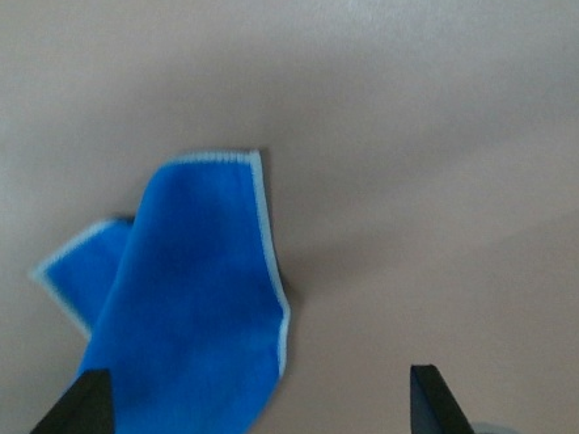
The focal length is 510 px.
[request] Given the point at (430, 19) and the point at (518, 310), return the one farther from the camera.
[reply] point at (518, 310)
[request] which is nearer, the point at (270, 327) or the point at (480, 79)
[reply] point at (480, 79)
[request] From the camera, how far is the point at (510, 269)? In cm, please.
[reply] 30.9
[request] distance camera the point at (169, 380)
In cm, please.
[reply] 30.6
[request] Can you measure the point at (270, 327) to the point at (480, 79)? In cm, please.
[reply] 19.2
